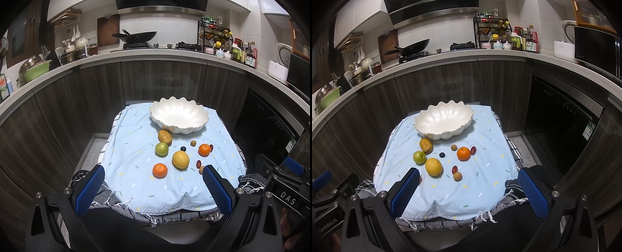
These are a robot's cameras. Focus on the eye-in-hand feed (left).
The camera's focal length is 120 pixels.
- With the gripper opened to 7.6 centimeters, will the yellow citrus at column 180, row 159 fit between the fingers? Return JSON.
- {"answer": true}
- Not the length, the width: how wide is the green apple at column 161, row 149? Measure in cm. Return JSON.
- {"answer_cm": 4.8}
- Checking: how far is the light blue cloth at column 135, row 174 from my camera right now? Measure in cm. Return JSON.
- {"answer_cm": 35.6}
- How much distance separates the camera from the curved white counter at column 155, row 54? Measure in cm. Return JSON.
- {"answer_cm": 62.4}
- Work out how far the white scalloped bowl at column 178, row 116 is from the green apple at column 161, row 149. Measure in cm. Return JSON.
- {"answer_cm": 27.1}
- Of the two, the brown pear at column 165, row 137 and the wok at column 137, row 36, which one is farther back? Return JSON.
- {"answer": "wok"}
